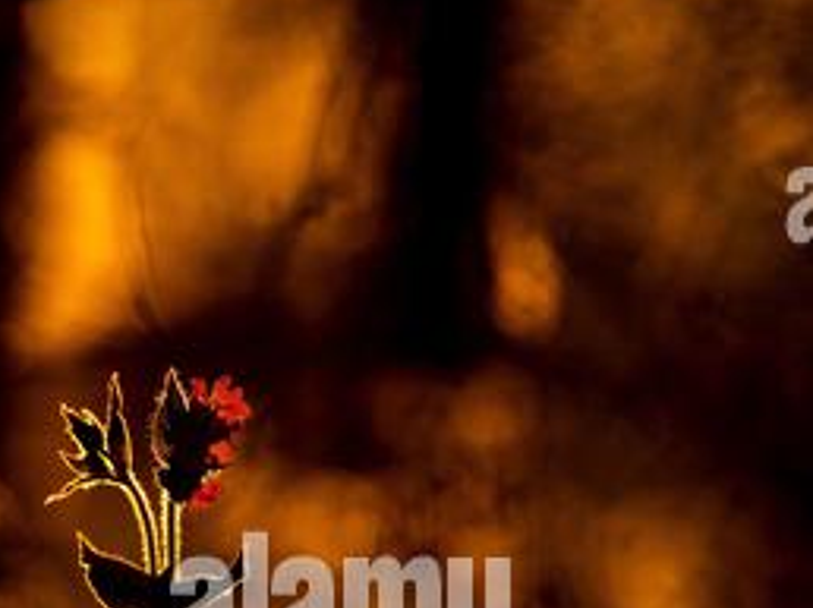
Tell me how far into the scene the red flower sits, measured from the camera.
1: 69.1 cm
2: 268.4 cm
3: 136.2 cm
1
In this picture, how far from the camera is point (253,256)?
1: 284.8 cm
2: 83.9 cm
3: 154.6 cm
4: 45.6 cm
2
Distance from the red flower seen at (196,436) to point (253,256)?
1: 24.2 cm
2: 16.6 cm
2
